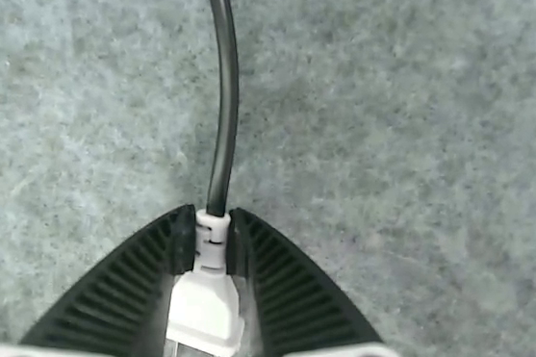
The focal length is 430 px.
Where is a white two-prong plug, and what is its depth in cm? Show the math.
Pixel: (206, 323)
Edge pixels: (201, 350), (223, 215)
Span in pixels = √((223 - 201)² + (350 - 215)²) = 137 px
True span ≈ 4.0 cm
Distance = focal length · true span / span in pixels = 430 · 4.0 / 137 = 12.6 cm
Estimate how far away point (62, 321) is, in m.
0.08
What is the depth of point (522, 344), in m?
0.13
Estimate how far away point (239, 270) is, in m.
0.11
